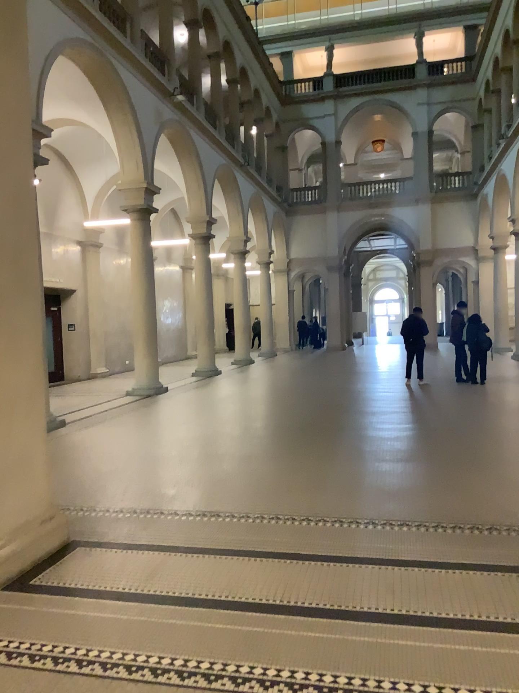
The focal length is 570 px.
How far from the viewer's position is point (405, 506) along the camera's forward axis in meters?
4.51

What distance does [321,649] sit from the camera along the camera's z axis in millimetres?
2672

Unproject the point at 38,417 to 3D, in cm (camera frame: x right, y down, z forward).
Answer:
(-155, 55, 402)

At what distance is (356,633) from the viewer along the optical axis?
2.79m

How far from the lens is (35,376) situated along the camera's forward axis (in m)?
3.99

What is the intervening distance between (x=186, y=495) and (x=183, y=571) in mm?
1325

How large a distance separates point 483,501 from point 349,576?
164cm

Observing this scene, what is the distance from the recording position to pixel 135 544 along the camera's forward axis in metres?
4.03

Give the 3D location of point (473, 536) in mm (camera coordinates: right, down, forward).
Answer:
(1480, 1357, 3951)

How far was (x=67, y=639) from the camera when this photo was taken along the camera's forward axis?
2.84 metres

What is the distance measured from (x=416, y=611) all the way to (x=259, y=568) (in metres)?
1.01

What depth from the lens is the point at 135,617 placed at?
9.92ft

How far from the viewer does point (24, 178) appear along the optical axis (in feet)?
13.1

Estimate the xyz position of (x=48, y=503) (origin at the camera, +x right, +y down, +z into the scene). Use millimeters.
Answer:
(-1528, 1198, 4176)

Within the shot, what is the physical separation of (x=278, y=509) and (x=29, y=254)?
268 centimetres

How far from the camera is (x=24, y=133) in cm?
402

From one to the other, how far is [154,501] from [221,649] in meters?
2.22
